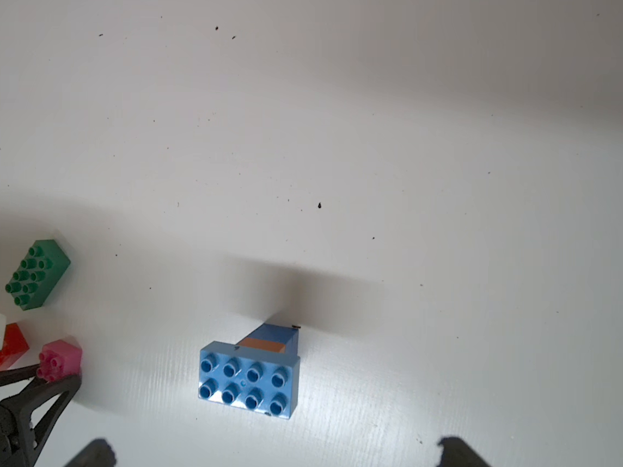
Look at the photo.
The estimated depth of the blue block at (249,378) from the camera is 226 mm.
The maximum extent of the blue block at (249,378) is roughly 63 mm.
